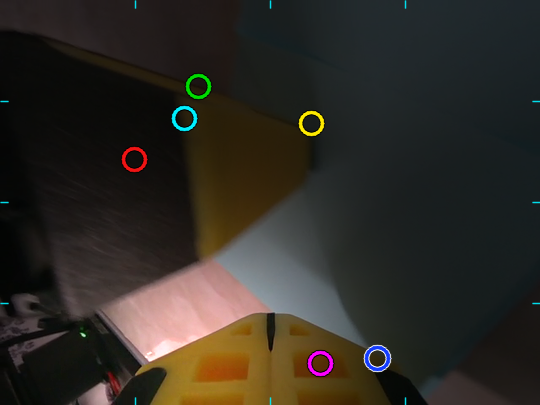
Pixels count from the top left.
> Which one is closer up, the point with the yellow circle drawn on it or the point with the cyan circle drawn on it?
The point with the cyan circle drawn on it
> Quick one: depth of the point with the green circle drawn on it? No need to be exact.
5 in
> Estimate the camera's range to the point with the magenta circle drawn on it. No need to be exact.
3 in
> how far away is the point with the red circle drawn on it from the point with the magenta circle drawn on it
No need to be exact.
2 in
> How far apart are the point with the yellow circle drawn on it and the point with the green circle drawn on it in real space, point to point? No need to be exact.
2 in
